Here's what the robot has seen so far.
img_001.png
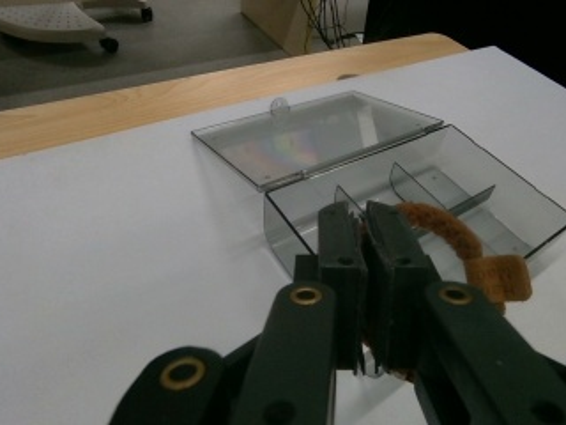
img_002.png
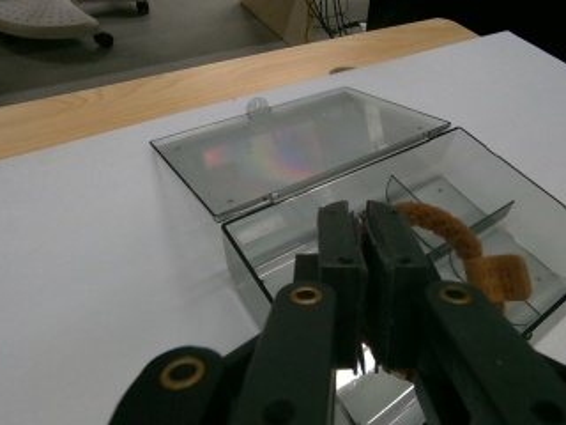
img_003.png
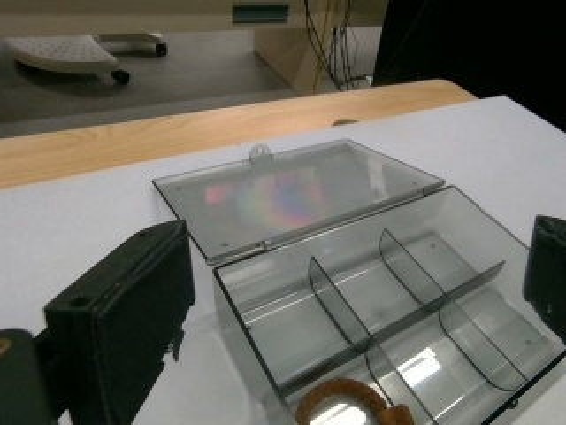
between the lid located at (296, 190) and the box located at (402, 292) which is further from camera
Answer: lid
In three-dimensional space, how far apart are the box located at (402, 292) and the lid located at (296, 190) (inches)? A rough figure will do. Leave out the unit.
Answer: 4
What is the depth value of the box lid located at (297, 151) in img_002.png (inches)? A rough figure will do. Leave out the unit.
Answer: 11
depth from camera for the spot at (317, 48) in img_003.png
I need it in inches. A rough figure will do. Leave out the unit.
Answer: 63
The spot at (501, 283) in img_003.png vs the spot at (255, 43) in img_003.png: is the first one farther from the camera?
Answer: no
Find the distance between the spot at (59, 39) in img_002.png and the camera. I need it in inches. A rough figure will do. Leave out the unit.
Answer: 65
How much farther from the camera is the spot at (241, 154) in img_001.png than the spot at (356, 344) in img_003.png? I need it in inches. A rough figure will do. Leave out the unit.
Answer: 4
